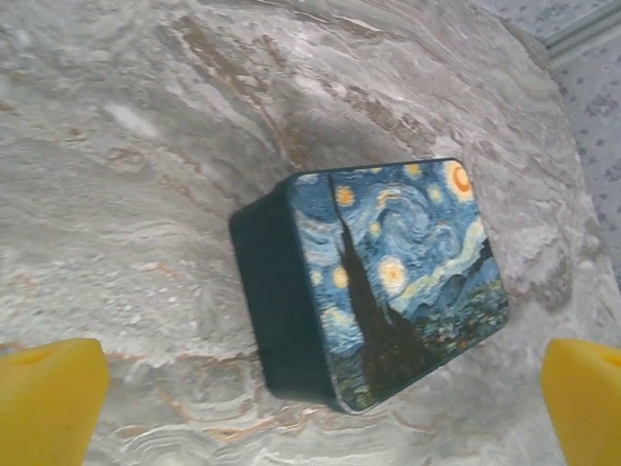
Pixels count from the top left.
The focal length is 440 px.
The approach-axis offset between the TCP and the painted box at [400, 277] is 0.147 meters.
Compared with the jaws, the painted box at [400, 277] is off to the right.
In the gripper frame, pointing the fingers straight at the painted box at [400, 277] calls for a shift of 0.047 meters to the right and 0.083 meters down.
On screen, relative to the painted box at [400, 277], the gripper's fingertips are lower.
